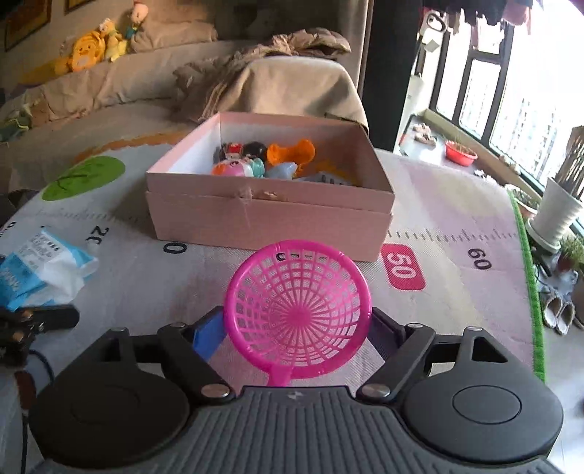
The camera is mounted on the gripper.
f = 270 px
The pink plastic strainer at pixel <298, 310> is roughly 7.0 centimeters across.
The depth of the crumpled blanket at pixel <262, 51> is 60.9 centimeters.
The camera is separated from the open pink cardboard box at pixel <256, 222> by 20.7 centimeters.
